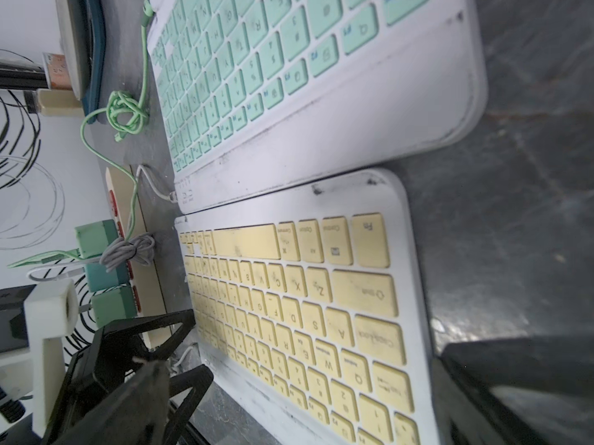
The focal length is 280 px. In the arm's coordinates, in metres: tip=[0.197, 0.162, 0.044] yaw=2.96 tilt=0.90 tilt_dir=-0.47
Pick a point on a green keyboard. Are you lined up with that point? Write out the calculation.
Green keyboard: pixel (263, 25)
Spot straight below the gripper: (359, 337)
Gap right in the image: about -0.058 m
Gap up in the image: about 0.118 m
Image right, in the arm's axes = (cos(yaw), sin(yaw)) = (cos(2.96), sin(2.96)) = (-0.984, 0.181)
Image up, in the arm's axes = (-sin(yaw), cos(yaw)) = (-0.181, -0.984)
Move = gap right * image right + gap up * image up = -0.058 * (-0.984, 0.181) + 0.118 * (-0.181, -0.984) = (0.036, -0.127) m
New position = tip + move = (0.197, 0.162) + (0.036, -0.127) = (0.233, 0.035) m
Distance to move = sqrt(0.036^2 + (-0.127)^2) = 0.132 m
Lined up (within 0.02 m)? 0.132 >= 0.02, so no
